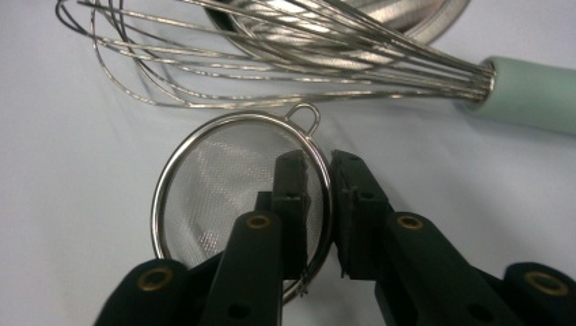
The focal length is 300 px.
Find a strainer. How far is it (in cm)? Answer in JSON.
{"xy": [219, 169], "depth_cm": 9.9}
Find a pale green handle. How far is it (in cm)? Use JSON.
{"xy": [530, 99], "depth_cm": 11.0}
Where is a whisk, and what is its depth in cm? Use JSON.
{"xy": [322, 55], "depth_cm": 13.9}
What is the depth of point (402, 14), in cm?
13.9
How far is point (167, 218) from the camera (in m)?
0.10
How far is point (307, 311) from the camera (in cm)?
11.6
